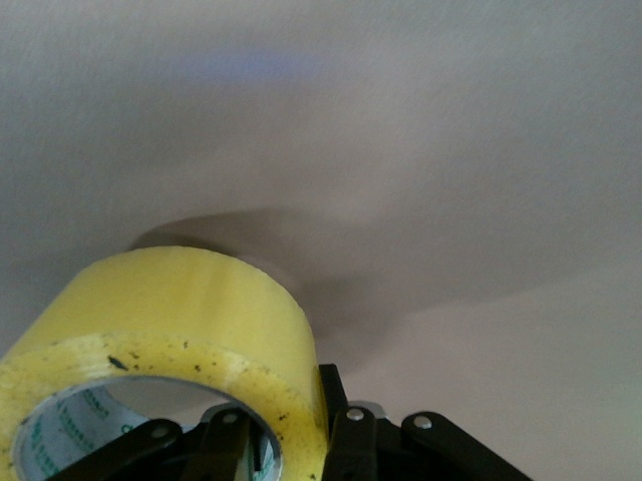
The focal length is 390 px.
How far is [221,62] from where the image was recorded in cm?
12.7

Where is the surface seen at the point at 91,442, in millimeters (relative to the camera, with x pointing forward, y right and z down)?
(138, -83, 72)

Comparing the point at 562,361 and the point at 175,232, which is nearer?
the point at 175,232

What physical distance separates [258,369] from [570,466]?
0.919ft

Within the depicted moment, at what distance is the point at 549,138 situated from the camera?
5.75 inches

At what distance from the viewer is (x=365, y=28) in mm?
124

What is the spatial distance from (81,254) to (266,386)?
0.109 metres

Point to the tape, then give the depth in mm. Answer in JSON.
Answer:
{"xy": [181, 331], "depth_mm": 98}

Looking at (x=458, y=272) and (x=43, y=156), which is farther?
(x=458, y=272)

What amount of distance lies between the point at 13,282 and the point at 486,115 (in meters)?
0.205

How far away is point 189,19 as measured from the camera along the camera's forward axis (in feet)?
0.394

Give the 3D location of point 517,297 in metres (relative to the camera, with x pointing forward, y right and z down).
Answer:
(0.185, 0.093, 0.026)

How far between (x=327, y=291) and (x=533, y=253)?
0.094 metres

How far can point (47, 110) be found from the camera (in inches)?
5.20

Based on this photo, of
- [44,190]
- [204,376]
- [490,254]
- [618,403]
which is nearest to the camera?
[204,376]

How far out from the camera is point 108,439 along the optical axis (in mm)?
148

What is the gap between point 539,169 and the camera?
15.2cm

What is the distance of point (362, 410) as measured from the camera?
120 millimetres
